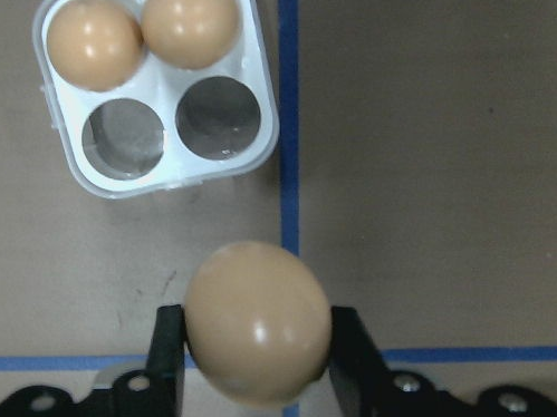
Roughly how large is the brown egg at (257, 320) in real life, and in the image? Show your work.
True span ~ 4.5 cm
Endpoints: (257, 242), (257, 406)
Span in pixels = 406 - 242 = 164 px
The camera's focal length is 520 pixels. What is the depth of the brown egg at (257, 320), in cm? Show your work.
Distance = focal length * true span / span in pixels = 520 * 4.5 / 164 = 14.3 cm
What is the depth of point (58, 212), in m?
0.290
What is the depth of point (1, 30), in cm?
26.8
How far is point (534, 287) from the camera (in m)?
0.284
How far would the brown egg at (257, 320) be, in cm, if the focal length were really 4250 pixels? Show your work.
Distance = focal length * true span / span in pixels = 4250 * 4.5 / 164 = 116.6 cm
